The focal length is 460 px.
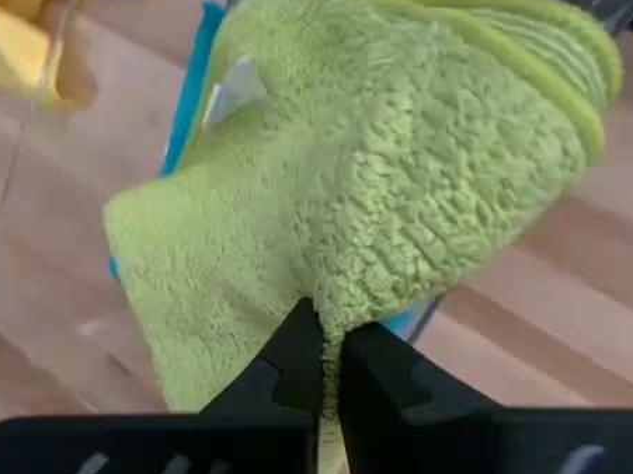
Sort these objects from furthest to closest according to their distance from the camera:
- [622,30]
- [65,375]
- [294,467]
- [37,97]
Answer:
1. [65,375]
2. [37,97]
3. [622,30]
4. [294,467]

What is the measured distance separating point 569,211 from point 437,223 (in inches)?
5.45

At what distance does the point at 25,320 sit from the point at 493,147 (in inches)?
12.35

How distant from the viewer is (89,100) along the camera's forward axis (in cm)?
25.9

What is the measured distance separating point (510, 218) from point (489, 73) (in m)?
0.030

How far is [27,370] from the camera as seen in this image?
297mm

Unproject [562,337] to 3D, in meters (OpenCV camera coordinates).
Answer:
(0.109, 0.045, 0.210)

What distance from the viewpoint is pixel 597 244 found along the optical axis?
20.2cm

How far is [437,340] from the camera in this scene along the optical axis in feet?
0.736

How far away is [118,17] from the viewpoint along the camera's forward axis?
0.248 metres

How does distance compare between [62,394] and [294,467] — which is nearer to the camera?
[294,467]

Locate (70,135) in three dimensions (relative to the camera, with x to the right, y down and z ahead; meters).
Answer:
(-0.149, -0.062, 0.265)

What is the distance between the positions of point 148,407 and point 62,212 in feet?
0.436

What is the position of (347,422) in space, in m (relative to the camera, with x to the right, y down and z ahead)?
(0.006, 0.035, 0.085)

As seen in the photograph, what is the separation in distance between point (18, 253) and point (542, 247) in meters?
0.307

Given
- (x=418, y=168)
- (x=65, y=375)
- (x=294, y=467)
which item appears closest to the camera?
(x=294, y=467)

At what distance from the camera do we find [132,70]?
0.817ft

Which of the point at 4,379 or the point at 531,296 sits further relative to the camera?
the point at 4,379

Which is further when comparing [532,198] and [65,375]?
[65,375]

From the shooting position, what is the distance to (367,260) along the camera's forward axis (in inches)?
3.61

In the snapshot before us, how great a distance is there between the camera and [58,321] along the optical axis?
11.20 inches

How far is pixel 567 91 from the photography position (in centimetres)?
9.1

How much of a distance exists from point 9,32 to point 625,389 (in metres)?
0.351
